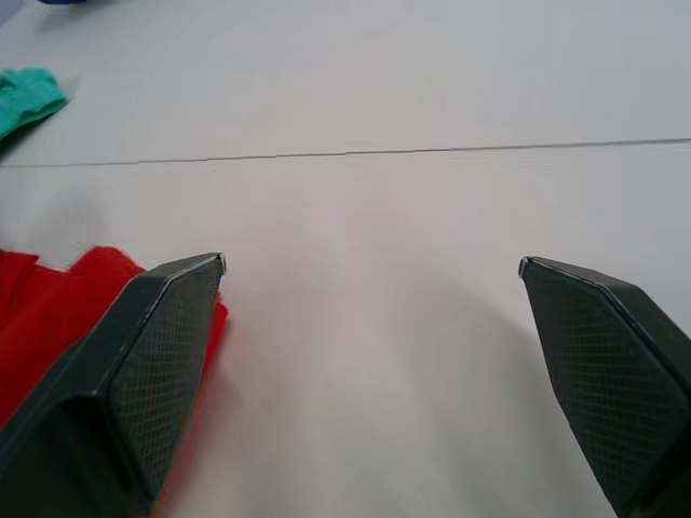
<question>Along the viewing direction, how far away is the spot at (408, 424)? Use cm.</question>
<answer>11.8 cm from the camera.</answer>
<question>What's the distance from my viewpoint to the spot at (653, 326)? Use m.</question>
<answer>Somewhere near 0.062 m.</answer>
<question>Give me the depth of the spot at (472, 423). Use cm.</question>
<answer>Somewhere near 10.9 cm.</answer>
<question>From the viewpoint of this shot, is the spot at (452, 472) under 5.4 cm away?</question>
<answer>no</answer>
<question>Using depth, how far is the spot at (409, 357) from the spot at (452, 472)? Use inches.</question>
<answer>About 1.3 in, straight-line.</answer>
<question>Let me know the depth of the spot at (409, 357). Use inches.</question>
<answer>It's roughly 5.1 in from the lens.</answer>
